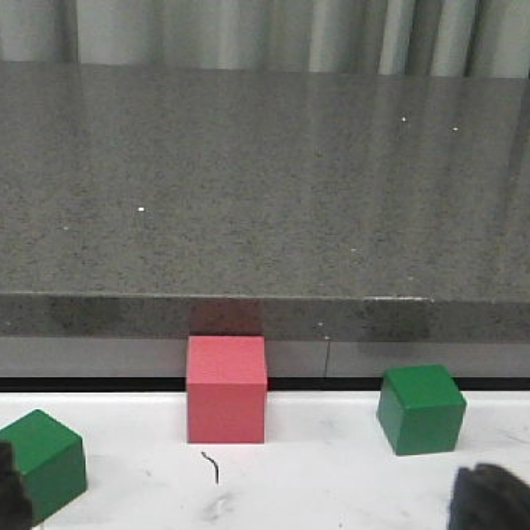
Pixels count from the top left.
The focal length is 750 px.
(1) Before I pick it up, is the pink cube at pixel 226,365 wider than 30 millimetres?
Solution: yes
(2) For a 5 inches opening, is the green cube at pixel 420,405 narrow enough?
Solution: yes
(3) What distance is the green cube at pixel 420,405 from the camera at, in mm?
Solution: 550 millimetres, roughly.
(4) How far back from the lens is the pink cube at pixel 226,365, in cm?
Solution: Looks like 56.0 centimetres.
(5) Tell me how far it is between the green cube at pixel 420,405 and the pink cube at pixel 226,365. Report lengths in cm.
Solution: Approximately 14.6 centimetres.
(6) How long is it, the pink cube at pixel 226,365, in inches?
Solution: Roughly 3.2 inches at its longest.
